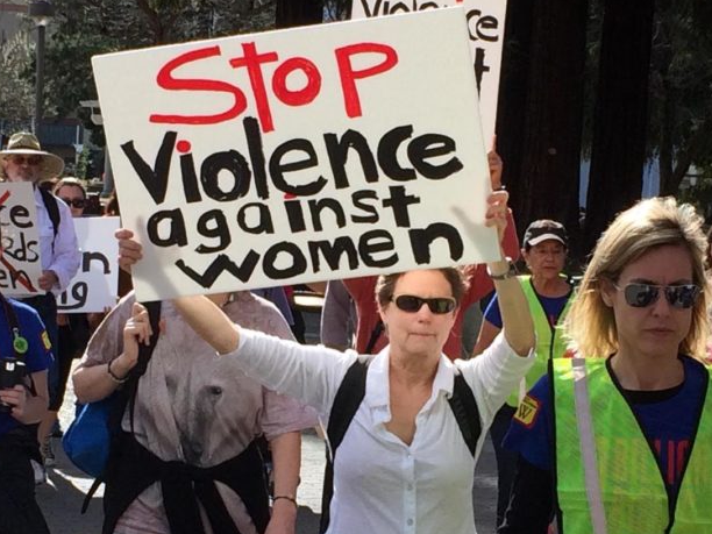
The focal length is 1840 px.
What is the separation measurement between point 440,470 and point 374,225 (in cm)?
60

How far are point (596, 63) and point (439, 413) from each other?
28.8 metres

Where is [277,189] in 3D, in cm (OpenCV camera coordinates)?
(-18, -18, 425)

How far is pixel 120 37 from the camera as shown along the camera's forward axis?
4009 centimetres

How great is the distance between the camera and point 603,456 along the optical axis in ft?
11.7

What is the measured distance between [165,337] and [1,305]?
3.22 ft

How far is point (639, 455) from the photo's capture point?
3.54 meters

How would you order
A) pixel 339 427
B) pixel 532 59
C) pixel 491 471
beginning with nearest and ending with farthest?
pixel 339 427, pixel 491 471, pixel 532 59

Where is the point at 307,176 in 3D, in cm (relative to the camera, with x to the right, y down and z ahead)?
(-11, -21, 425)

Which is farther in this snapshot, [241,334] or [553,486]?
[241,334]

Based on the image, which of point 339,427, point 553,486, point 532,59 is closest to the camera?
point 553,486

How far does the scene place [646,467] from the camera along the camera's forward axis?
11.6ft

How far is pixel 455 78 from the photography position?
13.7 feet

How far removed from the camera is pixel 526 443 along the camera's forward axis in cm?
369

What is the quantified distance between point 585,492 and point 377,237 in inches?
35.5

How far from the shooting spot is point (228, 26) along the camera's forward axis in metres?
37.5

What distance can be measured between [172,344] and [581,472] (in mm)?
1764

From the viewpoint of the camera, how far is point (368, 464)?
169 inches

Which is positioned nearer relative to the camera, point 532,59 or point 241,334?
point 241,334

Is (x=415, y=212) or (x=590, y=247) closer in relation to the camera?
(x=415, y=212)

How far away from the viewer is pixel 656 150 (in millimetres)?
38782

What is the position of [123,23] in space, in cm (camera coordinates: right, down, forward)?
(-501, -525, 3994)

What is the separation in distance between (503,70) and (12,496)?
57.6 feet
